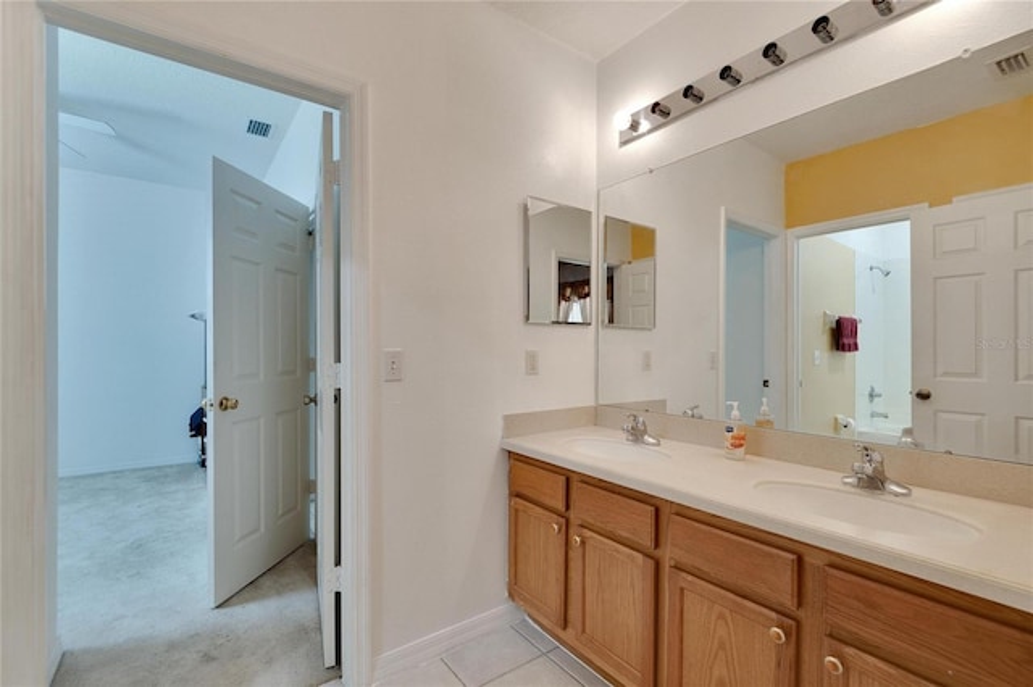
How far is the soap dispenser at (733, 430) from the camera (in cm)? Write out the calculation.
Edges: (733, 401), (736, 459)
Real size ~ 20.8 cm
Apparent size = sqrt((736 - 733)**2 + (459 - 401)**2) = 58 px
Focal length ~ 440 px
Distance from the camera = focal length * real size / apparent size = 440 * 20.8 / 58 = 157.8 cm
